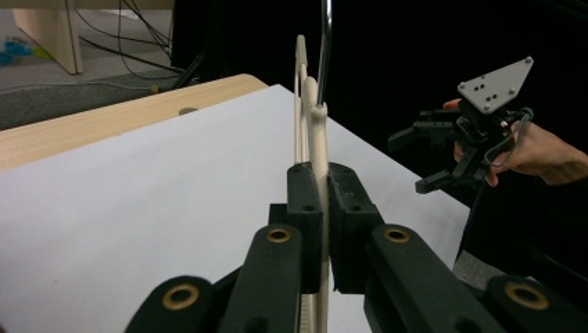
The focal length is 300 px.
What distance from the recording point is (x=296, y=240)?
69 mm

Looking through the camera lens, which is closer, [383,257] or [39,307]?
[383,257]

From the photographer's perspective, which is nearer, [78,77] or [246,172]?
[246,172]

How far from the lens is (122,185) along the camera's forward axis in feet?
1.256

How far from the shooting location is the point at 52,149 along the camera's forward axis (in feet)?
1.345

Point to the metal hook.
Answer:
[326,42]

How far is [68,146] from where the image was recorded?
0.423 m

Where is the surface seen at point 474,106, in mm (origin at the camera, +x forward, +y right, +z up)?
(363, 220, 73)

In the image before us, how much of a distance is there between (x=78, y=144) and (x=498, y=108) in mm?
557

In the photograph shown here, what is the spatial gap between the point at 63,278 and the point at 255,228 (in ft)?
0.679

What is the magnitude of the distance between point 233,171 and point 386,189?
0.279 m

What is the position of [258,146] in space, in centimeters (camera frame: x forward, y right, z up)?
(52.9, -6.2, 3.6)

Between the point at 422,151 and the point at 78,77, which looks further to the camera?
the point at 78,77

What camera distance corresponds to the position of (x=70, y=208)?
338 millimetres

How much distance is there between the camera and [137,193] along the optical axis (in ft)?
1.251

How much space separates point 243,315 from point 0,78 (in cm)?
189.6

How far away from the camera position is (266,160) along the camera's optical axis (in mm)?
509

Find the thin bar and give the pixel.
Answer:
[321, 201]

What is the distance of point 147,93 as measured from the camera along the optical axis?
159.4 cm
